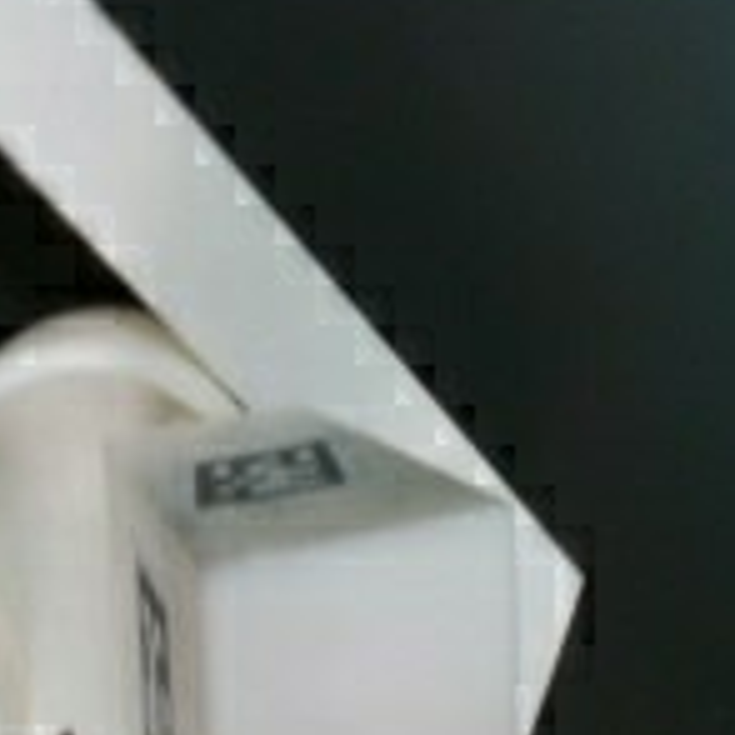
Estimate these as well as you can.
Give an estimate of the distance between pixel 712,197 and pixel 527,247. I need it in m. 0.049 metres
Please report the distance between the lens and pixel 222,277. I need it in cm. 14.5 centimetres
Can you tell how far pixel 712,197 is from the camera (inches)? 7.7 inches
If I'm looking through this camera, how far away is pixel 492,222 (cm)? 18.6 centimetres
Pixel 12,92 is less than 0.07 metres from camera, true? nope
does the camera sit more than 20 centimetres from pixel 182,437 nope
